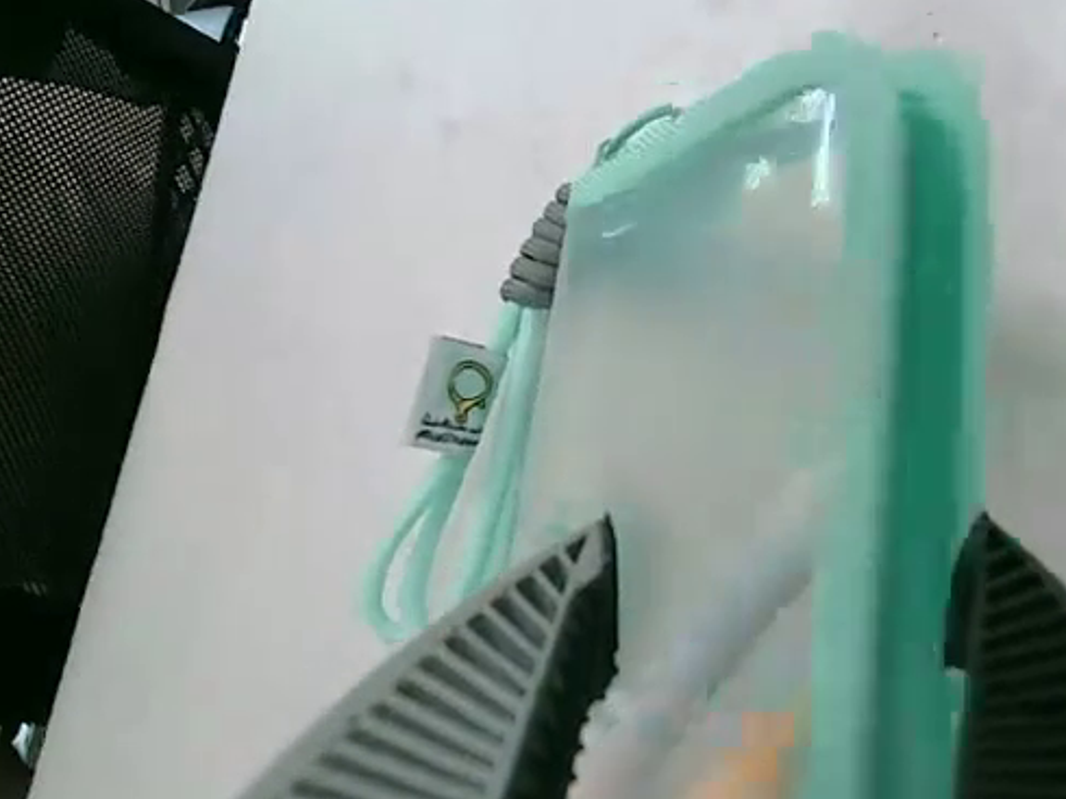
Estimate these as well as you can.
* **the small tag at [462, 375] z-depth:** 26 centimeters
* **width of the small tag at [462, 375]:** 2 centimeters
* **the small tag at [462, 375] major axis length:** 3 centimeters
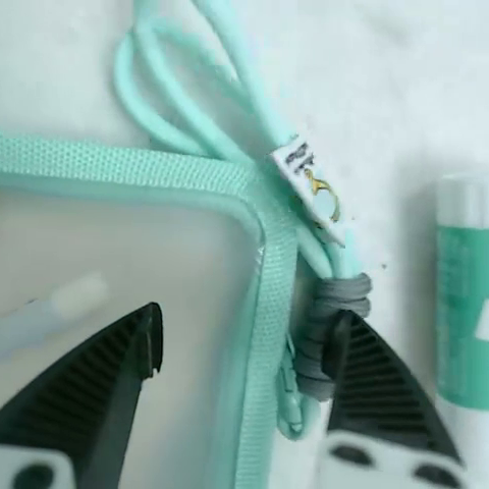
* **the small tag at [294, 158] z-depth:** 12 centimeters
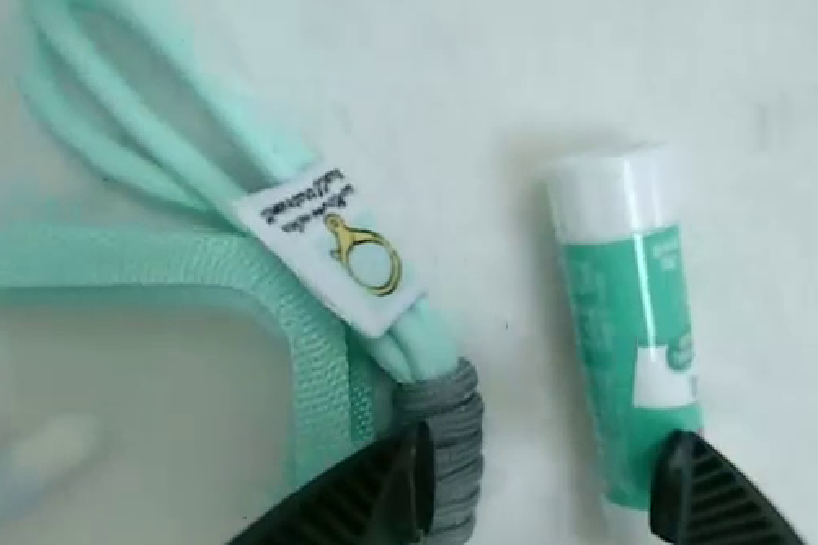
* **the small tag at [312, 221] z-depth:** 13 centimeters
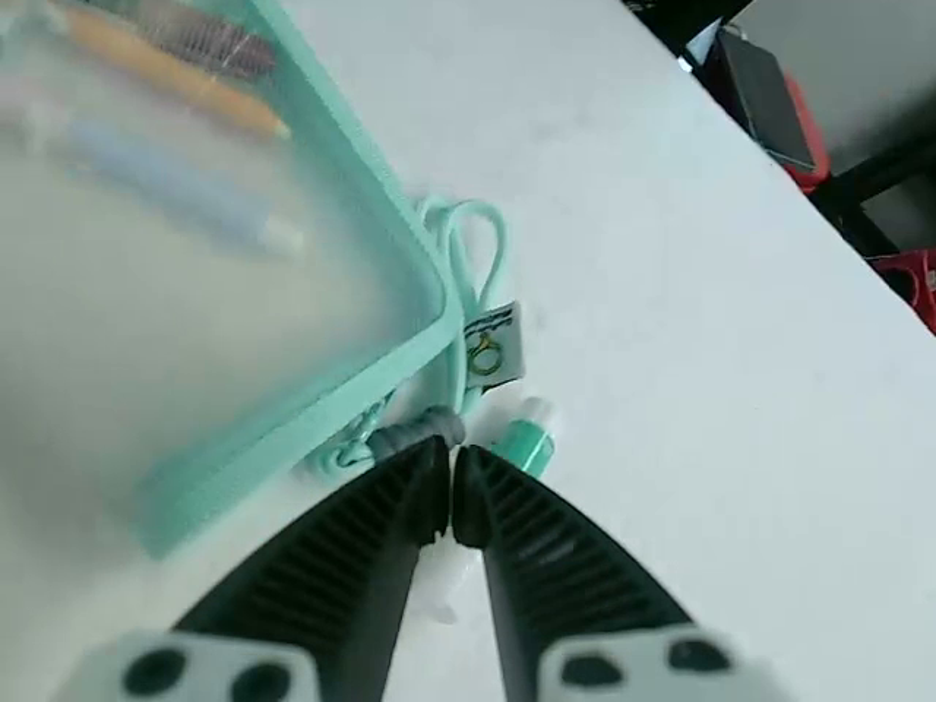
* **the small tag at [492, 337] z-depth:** 25 centimeters
